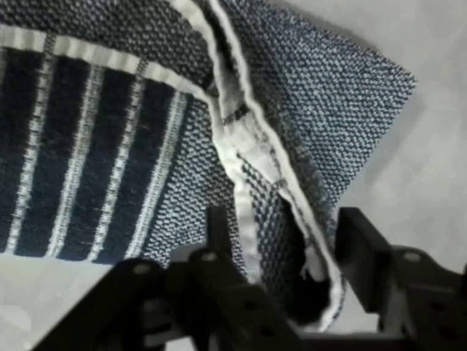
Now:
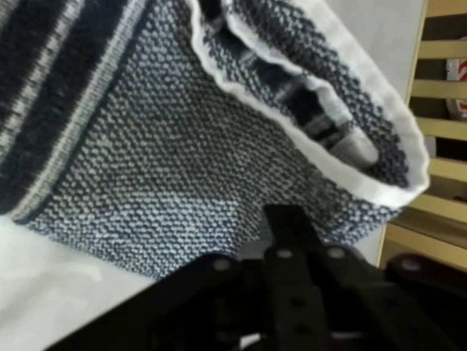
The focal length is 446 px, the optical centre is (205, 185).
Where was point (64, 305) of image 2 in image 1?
hidden
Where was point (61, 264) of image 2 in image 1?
hidden
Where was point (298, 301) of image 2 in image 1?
on the gripper
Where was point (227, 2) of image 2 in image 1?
[244, 91]
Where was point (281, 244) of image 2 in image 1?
on the gripper
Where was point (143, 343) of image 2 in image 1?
on the gripper
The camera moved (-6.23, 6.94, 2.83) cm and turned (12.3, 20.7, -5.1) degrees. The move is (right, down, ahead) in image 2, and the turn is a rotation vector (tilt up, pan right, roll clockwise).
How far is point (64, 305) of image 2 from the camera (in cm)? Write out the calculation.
Same point in image 1: hidden, so can't triangulate
Estimated depth ≈ 21.9 cm
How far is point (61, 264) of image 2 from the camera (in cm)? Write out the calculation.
Same point in image 1: hidden, so can't triangulate
Estimated depth ≈ 21.3 cm
